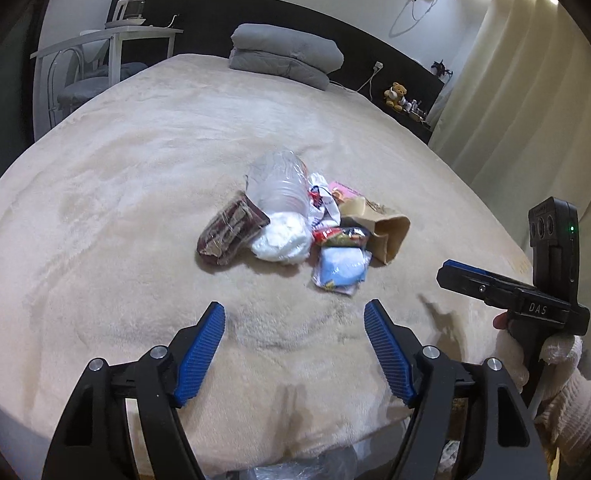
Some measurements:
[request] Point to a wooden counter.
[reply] I don't see any wooden counter in this image.
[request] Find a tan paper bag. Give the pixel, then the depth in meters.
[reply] 376,223, 0.231 metres
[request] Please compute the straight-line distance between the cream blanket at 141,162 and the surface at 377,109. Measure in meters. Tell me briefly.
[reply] ~1.518 metres
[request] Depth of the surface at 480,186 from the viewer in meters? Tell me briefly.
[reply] About 1.290 metres.
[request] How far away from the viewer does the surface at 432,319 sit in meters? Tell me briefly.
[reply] Approximately 0.255 metres.
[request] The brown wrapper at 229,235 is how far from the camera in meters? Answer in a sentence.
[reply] I'd estimate 0.181 metres.
